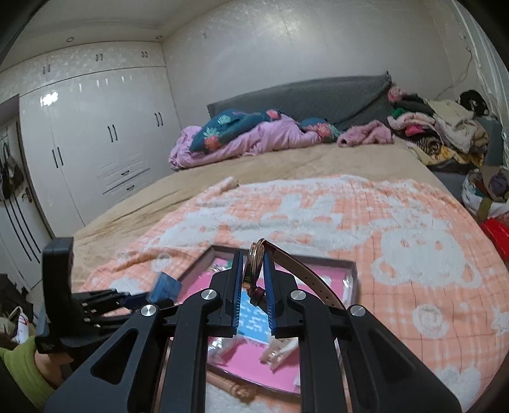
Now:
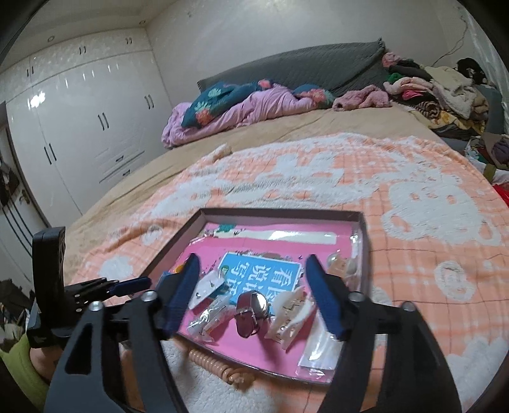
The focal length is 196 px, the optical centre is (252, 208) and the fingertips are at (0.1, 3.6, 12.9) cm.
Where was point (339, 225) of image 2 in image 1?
[334, 271]
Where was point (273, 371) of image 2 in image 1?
[273, 386]
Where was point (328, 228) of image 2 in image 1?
[325, 273]
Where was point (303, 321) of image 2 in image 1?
[292, 350]
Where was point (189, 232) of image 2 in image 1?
[200, 265]
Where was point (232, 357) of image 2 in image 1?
[240, 375]
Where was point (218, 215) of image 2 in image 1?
[226, 252]
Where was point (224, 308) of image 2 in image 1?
[234, 337]
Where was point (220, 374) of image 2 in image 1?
[229, 390]
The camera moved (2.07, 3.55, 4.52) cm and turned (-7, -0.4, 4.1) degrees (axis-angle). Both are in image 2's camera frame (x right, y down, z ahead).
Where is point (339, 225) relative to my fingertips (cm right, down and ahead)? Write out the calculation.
Same point in image 1: (334, 271)
Lens distortion: too large to triangulate
Depth by eye ≈ 27.4 cm
Right of the camera ≈ 13.1 cm
Down from the camera ≈ 2.5 cm
Offset = (right, down, depth) - fingertips = (13.1, 2.5, 27.4) - (0.1, 3.6, 12.9) = (13.0, -1.1, 14.5) cm
Would closing now pinch that exact spot? no
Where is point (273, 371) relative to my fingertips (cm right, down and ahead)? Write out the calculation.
Same point in image 1: (273, 386)
Lens distortion: too large to triangulate
Depth by eye ≈ 14.5 cm
Right of the camera ≈ 2.0 cm
Down from the camera ≈ 16.3 cm
Offset = (right, down, depth) - fingertips = (2.0, 16.3, 14.5) - (0.1, 3.6, 12.9) = (1.9, 12.7, 1.6) cm
Would closing now pinch that exact spot? no
